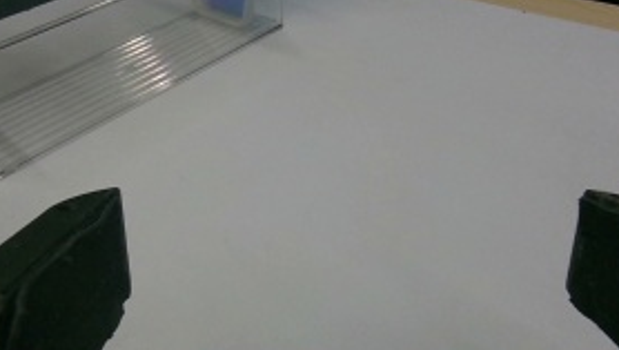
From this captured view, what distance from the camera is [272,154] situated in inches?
11.16

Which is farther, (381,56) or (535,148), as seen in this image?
(381,56)

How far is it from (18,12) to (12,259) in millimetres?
343

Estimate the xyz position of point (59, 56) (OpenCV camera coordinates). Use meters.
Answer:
(-0.156, -0.074, 0.299)

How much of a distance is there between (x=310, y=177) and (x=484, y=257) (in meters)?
0.099

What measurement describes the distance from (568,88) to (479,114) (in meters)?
0.065

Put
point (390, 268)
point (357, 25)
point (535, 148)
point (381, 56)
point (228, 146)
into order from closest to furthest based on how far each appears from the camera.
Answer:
point (390, 268) → point (535, 148) → point (228, 146) → point (381, 56) → point (357, 25)

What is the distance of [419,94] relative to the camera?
1.037ft

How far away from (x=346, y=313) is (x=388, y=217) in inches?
2.27

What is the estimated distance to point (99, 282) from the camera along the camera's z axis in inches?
2.92

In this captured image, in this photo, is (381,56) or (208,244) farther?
(381,56)

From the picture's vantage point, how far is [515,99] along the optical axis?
30.4cm

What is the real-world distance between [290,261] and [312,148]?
83 millimetres

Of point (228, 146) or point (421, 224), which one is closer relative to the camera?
point (421, 224)

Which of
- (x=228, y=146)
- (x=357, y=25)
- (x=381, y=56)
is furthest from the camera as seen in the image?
(x=357, y=25)

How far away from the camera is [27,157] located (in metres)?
0.300

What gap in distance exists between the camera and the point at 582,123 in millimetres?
280

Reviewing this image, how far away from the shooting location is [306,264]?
22.3cm

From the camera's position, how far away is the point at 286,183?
264 mm

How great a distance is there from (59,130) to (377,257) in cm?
22.9

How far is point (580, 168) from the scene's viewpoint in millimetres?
254

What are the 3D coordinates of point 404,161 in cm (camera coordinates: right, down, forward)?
(5.3, -0.7, 27.0)

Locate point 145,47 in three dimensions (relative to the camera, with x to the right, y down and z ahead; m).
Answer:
(-0.132, -0.102, 0.388)
